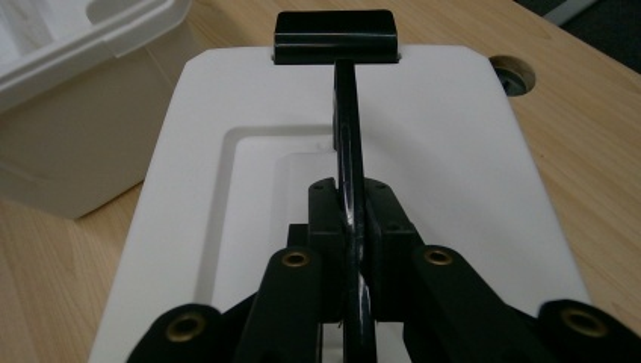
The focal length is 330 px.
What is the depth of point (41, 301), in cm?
23.9
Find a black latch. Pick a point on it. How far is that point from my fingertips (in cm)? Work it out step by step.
Where the fingertips would meet: pixel (345, 200), depth ≈ 11.2 cm
Black latch: pixel (319, 37), depth ≈ 13.4 cm
Ahead = object depth − fingertip depth = 13.4 − 11.2 = 2.2 cm
Right of the fingertips ≈ -0.9 cm
Down from the fingertips ≈ -6.5 cm
Distance = √(ahead² + right² + down²) = √(2.2² + (-0.9)² + (-6.5)²) = 6.9 cm
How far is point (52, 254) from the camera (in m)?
0.254
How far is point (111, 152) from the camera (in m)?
0.231
